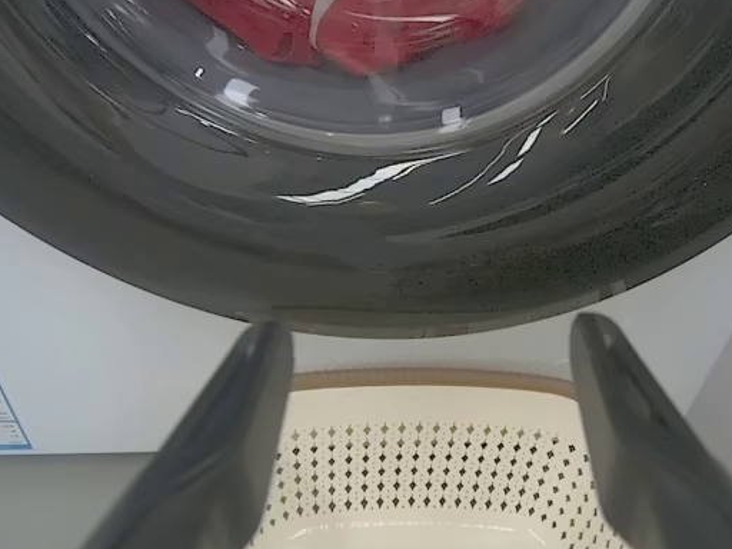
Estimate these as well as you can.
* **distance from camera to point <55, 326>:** 0.46 m
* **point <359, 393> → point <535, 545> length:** 0.19 m
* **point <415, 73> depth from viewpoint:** 0.39 m
